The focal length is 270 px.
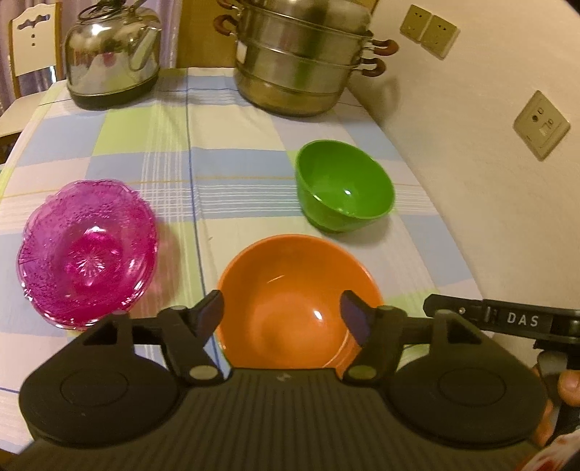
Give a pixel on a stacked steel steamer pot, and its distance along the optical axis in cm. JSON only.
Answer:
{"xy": [301, 61], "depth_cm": 42.2}

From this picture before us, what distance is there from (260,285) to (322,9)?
45.3cm

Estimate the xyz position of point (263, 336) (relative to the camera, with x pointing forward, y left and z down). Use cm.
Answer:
(24.2, 1.8, 10.2)

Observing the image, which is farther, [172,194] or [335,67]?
[335,67]

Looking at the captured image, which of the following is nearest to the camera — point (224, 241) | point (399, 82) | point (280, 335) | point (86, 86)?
point (280, 335)

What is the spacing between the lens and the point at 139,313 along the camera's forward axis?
0.845ft

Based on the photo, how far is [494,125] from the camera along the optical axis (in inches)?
13.54

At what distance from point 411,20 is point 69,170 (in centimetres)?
77.2

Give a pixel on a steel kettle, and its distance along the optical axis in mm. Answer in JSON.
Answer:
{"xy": [112, 61], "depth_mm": 358}

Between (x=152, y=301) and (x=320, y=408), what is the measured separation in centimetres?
27.4

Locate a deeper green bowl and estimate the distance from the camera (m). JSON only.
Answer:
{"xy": [344, 188], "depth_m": 0.417}

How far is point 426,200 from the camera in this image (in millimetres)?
504

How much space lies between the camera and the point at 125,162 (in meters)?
0.369

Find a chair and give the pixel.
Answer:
(29,43)

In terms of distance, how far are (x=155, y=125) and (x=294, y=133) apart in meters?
0.268

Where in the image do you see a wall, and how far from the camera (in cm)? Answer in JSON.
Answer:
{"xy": [489, 181], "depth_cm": 37.7}

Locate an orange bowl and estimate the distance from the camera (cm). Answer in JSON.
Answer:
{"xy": [290, 300], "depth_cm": 26.1}

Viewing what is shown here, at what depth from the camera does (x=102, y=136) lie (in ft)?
1.260

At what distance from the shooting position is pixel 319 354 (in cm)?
23.9

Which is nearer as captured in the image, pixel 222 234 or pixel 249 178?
pixel 222 234

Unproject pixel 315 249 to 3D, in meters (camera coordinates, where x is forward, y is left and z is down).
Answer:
(0.250, -0.030, 0.019)

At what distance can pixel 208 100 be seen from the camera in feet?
1.681

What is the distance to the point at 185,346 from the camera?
72mm
